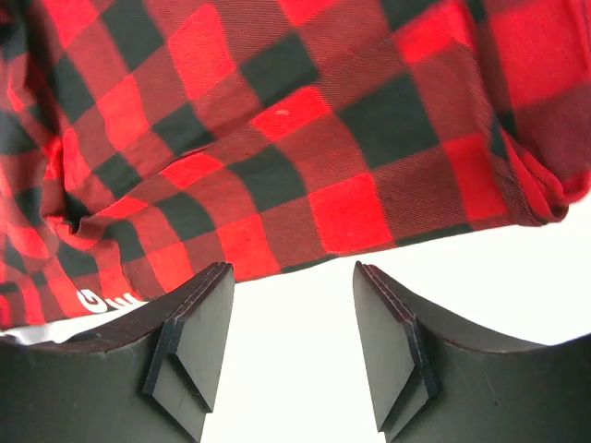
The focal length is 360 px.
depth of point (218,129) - 0.223 meters
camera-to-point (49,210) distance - 0.308 meters
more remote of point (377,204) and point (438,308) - point (377,204)
